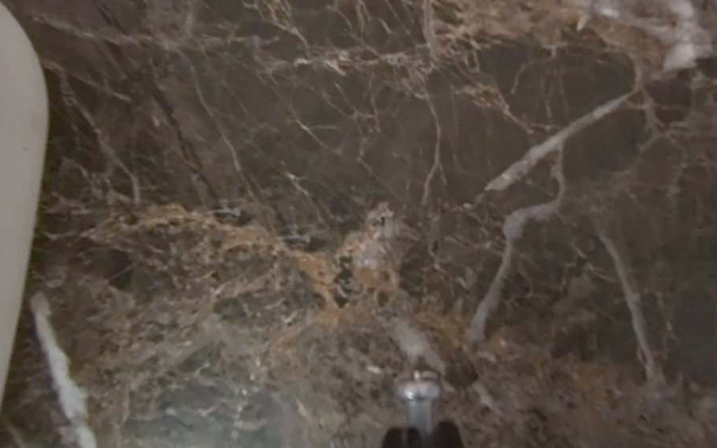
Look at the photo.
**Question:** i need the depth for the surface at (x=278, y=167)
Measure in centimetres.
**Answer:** The surface at (x=278, y=167) sits about 14.3 cm away.

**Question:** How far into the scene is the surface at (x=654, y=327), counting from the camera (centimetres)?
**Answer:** Depth: 12.8 cm.

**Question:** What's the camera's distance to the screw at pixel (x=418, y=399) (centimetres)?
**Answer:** Maybe 13.6 cm.

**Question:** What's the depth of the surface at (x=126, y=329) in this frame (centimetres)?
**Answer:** Roughly 14.8 cm.

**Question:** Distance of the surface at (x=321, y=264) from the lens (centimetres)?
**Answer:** Around 14.1 cm.

